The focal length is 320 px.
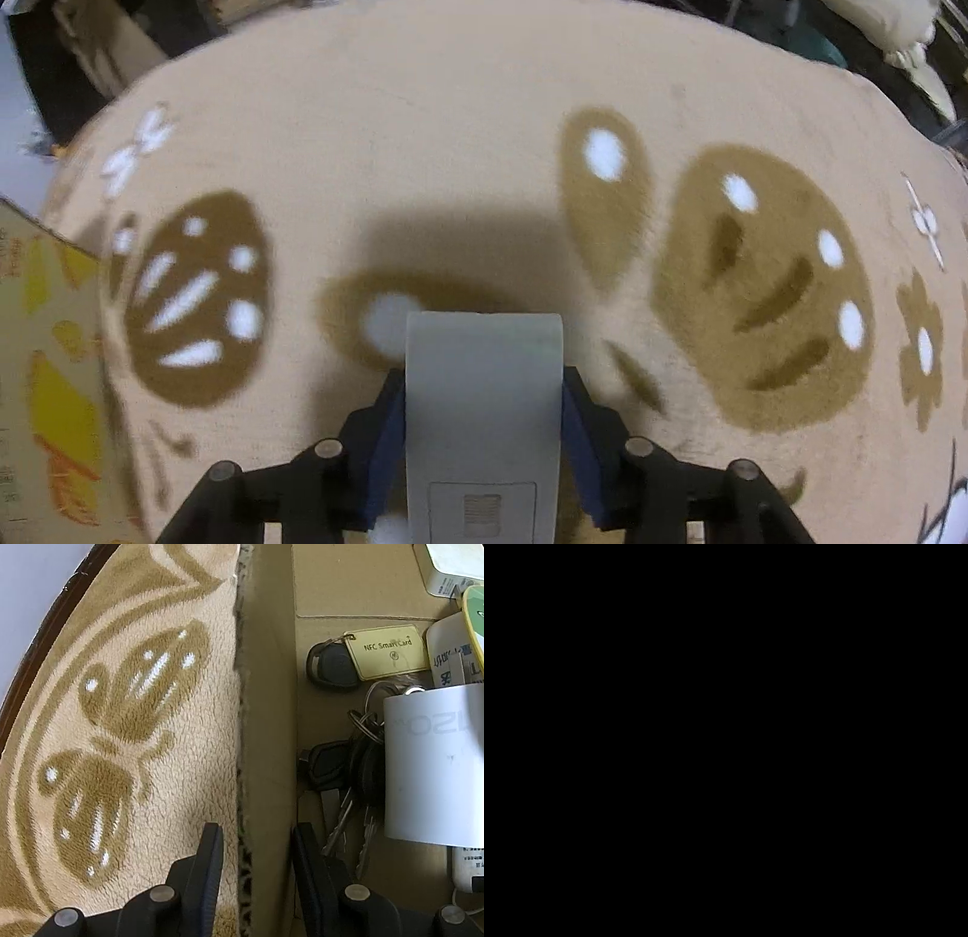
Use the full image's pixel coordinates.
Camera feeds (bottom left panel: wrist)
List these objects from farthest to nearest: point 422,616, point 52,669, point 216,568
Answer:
1. point 52,669
2. point 216,568
3. point 422,616

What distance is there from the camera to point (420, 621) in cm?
15.9

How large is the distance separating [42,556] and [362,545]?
1009 mm

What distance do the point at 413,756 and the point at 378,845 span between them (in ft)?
0.17

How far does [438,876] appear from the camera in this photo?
12.8 cm

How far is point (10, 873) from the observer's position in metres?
0.22

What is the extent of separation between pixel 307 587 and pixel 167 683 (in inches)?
4.35

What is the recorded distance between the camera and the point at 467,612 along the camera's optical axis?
10.5 centimetres

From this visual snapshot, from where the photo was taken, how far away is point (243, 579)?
66 mm

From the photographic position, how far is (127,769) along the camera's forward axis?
20.2cm

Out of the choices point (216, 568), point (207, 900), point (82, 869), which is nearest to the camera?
point (207, 900)

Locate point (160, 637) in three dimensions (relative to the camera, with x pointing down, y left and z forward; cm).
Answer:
(-7.6, 6.0, 22.3)

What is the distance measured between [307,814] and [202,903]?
0.297 ft

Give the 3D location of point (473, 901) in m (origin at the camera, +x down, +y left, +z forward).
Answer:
(0.083, -0.119, 0.117)

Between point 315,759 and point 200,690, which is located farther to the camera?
point 200,690

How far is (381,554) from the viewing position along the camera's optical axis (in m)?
0.17

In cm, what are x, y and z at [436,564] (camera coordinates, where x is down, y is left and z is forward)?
(-10.4, -11.1, 14.0)

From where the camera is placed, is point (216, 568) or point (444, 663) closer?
point (444, 663)

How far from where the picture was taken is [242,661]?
0.210ft

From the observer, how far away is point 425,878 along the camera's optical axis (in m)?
0.13

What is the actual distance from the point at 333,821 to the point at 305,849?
60mm

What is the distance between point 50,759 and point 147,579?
175 millimetres

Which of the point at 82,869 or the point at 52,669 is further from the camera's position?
the point at 52,669
